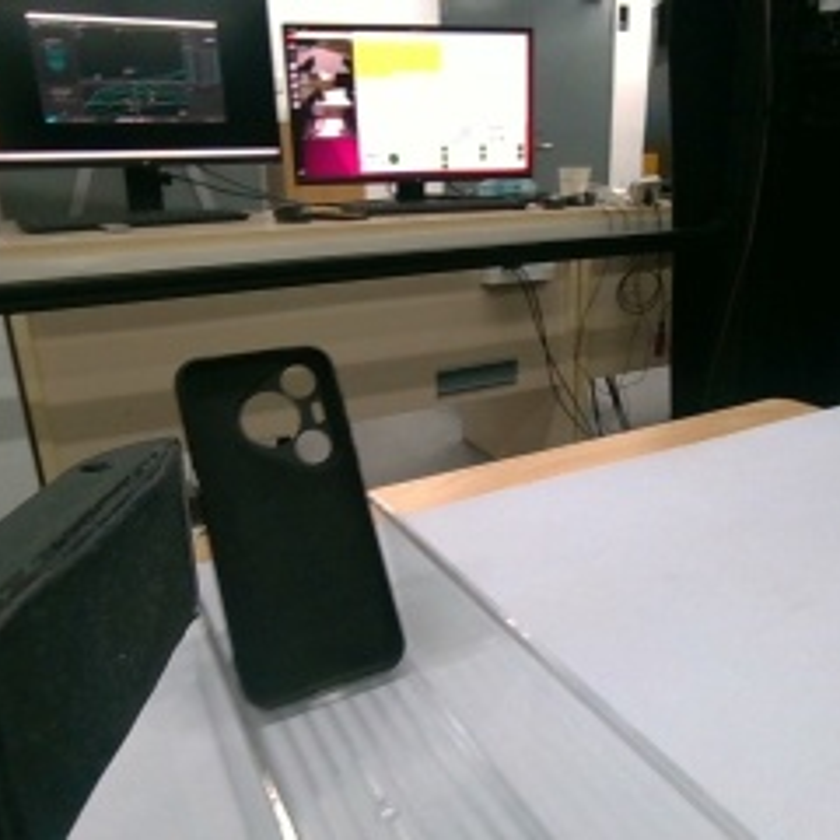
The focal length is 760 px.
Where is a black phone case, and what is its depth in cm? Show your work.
Location: (285, 505)
Edge pixels: (245, 355), (328, 688)
Span in the image = √((328 − 245)² + (688 − 355)²) = 343 px
Physical span ≈ 16.5 cm
Depth = focal length × physical span / span in the image = 760 × 16.5 / 343 = 36.6 cm
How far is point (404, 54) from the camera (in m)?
1.774
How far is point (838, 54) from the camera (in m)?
1.382
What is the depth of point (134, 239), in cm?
133.0
